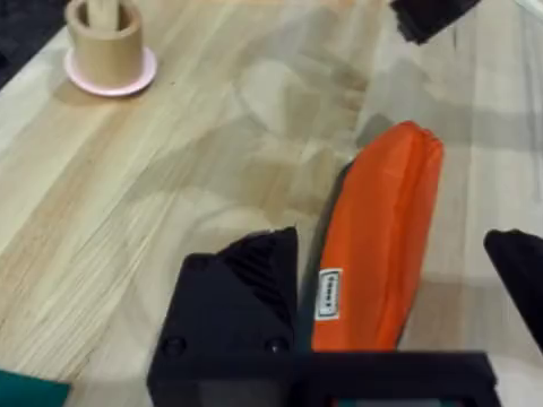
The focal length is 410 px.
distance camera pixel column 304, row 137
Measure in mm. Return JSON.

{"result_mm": 422}

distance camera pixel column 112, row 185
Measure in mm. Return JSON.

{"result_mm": 354}

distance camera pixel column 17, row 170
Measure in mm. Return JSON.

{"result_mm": 345}

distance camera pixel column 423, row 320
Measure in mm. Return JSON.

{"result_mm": 348}

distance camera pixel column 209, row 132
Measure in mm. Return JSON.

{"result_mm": 401}

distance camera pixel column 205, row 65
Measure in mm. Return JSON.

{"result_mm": 444}

